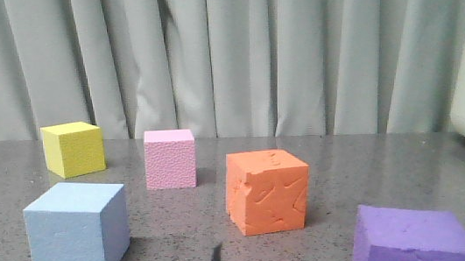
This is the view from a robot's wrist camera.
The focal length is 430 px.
Before I do anything, I need to know how wide the rough block at pixel (169, 149) is. I need it in centimetres. Number only. Answer: 5.8
